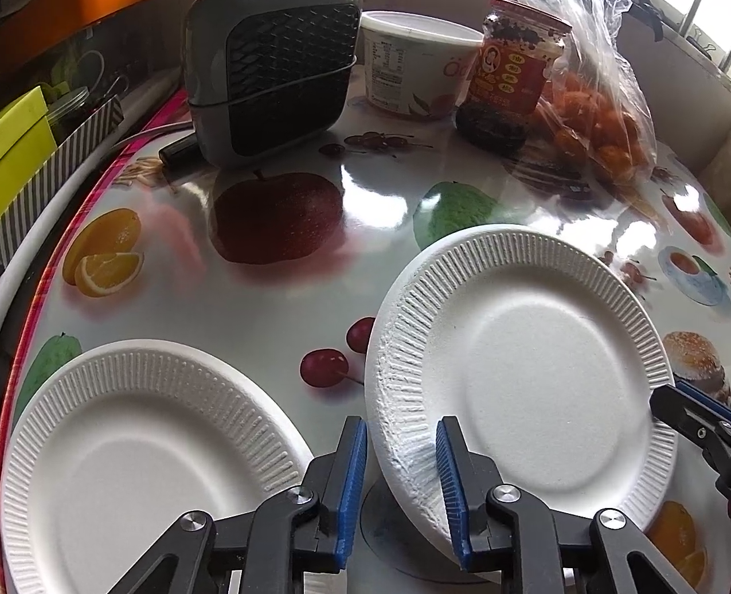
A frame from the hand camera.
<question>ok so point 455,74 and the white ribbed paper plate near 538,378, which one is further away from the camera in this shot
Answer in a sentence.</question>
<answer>Between the white ribbed paper plate near 538,378 and point 455,74, the one that lies farther from the camera is point 455,74.</answer>
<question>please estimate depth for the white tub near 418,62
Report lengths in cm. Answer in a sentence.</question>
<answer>Relative to the camera, the white tub near 418,62 sits at a depth of 24.1cm.</answer>
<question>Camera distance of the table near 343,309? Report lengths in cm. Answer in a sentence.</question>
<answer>The table near 343,309 lies at roughly 16.8cm from the camera.</answer>
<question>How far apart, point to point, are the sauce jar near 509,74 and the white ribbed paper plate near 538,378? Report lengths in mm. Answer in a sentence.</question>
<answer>Taking depth into account, the sauce jar near 509,74 and the white ribbed paper plate near 538,378 are 222mm apart.</answer>
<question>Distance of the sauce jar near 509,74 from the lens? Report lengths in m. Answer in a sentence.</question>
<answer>The sauce jar near 509,74 lies at roughly 0.214m from the camera.</answer>
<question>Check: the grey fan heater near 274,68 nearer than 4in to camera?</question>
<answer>no</answer>
